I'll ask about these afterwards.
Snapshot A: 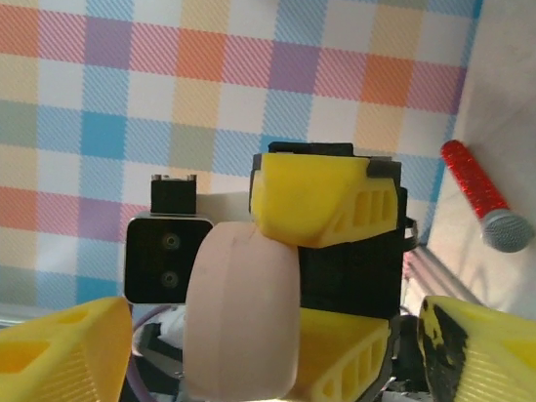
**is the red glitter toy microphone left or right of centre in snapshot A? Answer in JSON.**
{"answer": "right"}

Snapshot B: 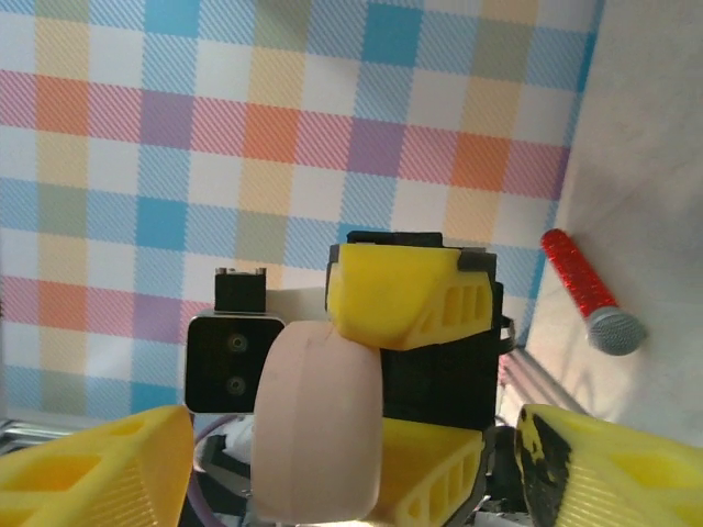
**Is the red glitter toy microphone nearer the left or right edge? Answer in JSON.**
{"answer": "right"}

